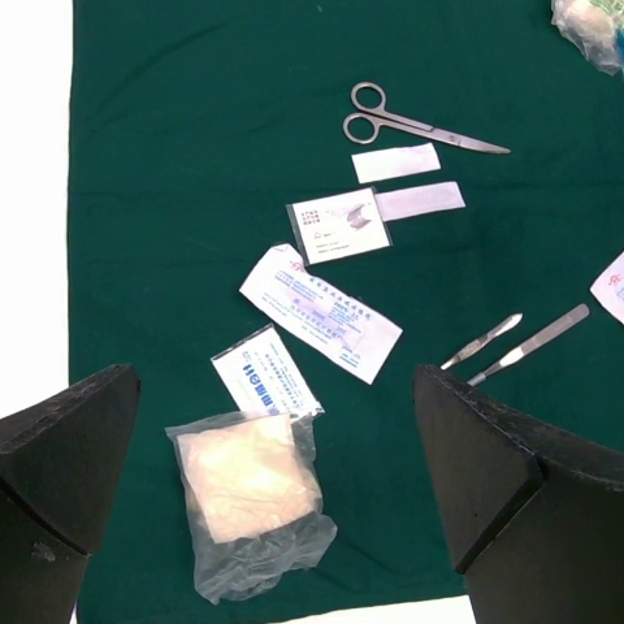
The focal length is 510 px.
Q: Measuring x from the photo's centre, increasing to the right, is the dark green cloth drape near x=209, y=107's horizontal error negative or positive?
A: Negative
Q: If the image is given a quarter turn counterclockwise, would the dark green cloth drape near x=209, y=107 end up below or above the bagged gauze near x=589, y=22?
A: Below
